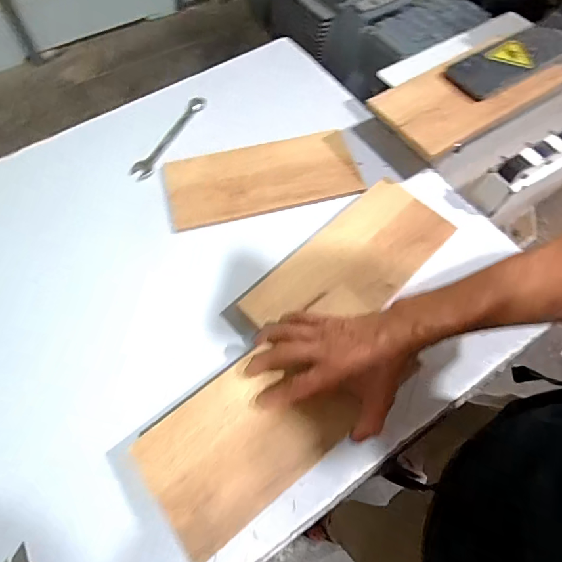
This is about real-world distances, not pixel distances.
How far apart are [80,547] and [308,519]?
34.3 centimetres

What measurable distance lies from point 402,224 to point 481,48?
0.320 metres

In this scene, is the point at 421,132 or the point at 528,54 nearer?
the point at 421,132

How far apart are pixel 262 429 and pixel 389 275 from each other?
25.7 cm

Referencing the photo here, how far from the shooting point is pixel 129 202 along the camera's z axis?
77.8 centimetres

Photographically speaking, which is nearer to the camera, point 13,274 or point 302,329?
point 302,329

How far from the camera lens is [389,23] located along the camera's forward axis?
0.739 m

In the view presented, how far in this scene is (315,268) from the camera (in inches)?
20.72

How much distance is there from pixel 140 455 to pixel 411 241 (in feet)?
1.405

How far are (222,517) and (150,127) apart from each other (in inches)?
26.01

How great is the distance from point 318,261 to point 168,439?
0.910 ft

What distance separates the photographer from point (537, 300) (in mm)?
359

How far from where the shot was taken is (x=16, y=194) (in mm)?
692

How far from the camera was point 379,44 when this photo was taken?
0.727 metres

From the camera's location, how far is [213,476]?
388mm

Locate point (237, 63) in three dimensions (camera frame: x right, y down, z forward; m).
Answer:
(-0.085, -0.427, 0.764)

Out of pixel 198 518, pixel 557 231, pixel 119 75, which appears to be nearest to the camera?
pixel 198 518

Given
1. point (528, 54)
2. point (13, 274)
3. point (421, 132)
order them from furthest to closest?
1. point (13, 274)
2. point (528, 54)
3. point (421, 132)

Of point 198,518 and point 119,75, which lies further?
point 119,75

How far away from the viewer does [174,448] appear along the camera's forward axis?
0.405m

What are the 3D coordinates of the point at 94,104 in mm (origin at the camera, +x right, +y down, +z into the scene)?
(-1065, -1005, 2196)

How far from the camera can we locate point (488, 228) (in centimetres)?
61.4

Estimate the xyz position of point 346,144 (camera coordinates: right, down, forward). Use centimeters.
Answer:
(10.9, -23.1, 66.8)
